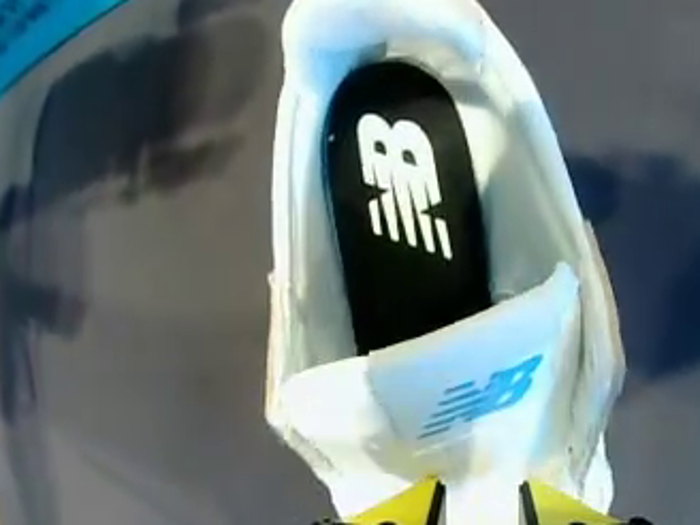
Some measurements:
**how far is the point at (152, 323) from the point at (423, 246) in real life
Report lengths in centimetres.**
Just about 19.2 cm.

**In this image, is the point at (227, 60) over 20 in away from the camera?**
No.

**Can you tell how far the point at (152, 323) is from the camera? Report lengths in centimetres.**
About 27.1 cm.

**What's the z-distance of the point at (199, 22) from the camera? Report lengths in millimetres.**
The depth is 250 mm.

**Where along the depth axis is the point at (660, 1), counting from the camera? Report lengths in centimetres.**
I'd estimate 16.1 cm.

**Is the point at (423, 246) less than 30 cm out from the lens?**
Yes.

